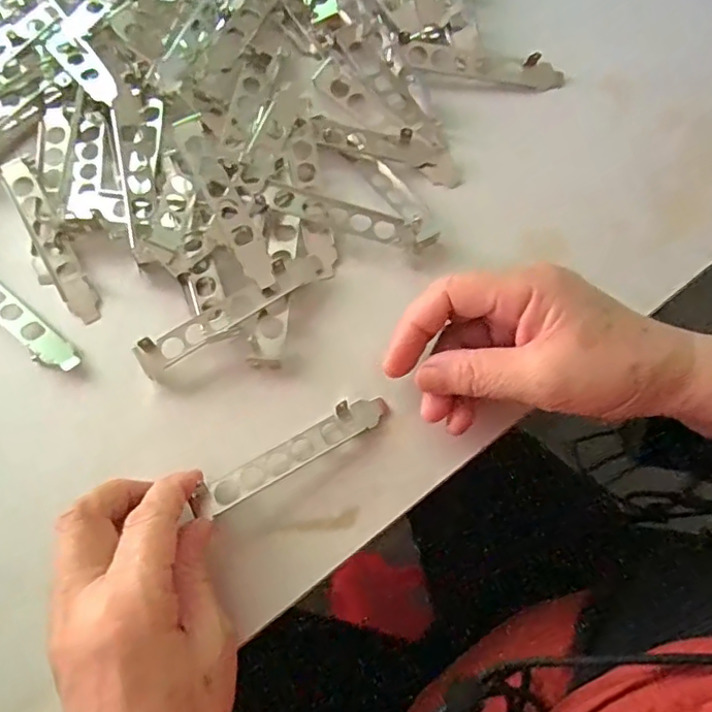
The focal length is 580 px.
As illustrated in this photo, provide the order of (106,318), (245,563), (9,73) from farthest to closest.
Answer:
(9,73), (106,318), (245,563)

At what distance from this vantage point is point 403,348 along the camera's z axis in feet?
0.996

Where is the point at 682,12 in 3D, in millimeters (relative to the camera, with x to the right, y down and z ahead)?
(222, -234, 394)

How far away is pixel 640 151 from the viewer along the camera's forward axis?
1.233ft

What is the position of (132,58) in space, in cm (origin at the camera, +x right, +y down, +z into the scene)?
(-14.7, -19.6, 38.1)

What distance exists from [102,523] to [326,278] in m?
0.184

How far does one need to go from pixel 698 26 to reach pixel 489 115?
0.524ft

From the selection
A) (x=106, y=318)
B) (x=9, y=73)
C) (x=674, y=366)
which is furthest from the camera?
(x=9, y=73)

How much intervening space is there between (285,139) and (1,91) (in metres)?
0.197

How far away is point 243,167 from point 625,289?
0.812 feet

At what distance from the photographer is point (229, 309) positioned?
1.121ft

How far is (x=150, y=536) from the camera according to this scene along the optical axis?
25.7 cm

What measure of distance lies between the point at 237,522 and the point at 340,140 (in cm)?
24.4

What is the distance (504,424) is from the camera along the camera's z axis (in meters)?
0.322

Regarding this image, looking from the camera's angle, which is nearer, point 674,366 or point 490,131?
point 674,366

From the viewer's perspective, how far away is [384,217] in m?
0.355

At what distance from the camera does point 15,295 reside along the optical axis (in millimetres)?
352

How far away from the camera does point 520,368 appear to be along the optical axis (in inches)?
10.90

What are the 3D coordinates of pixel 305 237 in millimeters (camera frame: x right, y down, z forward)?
(-31, -74, 360)

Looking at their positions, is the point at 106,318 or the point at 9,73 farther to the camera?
the point at 9,73

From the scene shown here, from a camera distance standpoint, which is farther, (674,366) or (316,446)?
(316,446)

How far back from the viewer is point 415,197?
1.208ft

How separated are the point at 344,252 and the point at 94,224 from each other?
0.159 meters
